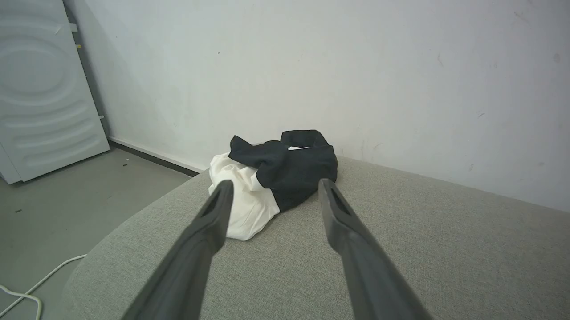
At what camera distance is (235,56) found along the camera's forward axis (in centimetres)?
71.5

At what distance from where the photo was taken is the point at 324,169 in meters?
0.36

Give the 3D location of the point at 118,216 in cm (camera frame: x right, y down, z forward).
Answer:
(-67.4, 24.9, 88.6)

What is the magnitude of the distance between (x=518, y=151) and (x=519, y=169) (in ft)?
0.15

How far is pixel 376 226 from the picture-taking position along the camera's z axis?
299mm

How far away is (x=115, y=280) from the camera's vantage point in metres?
0.26

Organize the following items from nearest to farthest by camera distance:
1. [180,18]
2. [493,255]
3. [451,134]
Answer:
[493,255] < [451,134] < [180,18]

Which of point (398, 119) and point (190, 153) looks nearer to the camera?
point (398, 119)

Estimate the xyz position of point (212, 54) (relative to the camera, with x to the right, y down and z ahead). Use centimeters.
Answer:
(-24.3, -35.0, 75.3)

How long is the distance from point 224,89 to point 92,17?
0.83m

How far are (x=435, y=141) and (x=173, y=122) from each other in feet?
3.34

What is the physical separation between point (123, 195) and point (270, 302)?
1.08 m

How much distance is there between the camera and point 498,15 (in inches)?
15.67

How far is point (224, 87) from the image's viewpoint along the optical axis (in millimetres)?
790

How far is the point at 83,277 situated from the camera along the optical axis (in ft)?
0.89

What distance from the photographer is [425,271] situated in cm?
23.9

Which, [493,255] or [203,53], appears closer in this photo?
[493,255]

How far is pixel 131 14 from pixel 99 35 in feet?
1.02

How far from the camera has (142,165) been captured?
125.7 centimetres

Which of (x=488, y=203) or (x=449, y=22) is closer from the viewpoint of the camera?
(x=488, y=203)

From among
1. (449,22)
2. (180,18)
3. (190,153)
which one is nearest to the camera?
(449,22)

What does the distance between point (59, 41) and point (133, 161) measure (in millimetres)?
682

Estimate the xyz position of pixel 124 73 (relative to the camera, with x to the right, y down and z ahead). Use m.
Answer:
(-0.775, -0.404, 1.048)
